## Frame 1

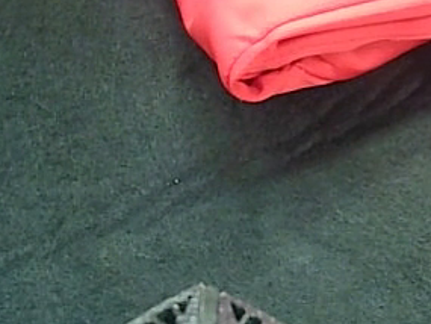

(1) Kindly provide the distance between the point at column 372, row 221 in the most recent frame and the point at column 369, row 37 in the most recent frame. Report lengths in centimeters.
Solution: Around 5.3 cm
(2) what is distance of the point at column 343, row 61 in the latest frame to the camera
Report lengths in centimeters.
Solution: Around 20.2 cm
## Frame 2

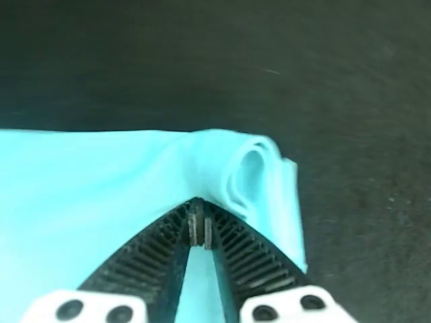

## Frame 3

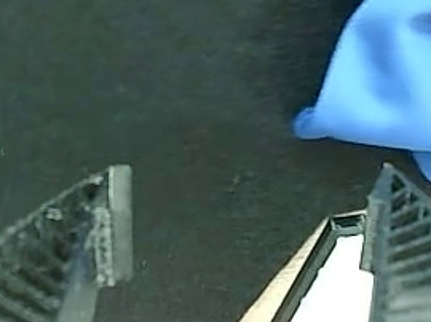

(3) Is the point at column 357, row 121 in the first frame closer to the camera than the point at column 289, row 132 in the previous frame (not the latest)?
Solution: No
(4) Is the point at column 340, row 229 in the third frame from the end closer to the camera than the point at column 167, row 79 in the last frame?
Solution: Yes
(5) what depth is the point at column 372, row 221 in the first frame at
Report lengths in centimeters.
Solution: Around 19.9 cm
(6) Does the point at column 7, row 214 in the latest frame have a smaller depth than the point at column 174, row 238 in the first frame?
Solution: No
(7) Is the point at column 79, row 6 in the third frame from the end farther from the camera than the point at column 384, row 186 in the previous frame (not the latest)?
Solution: Yes
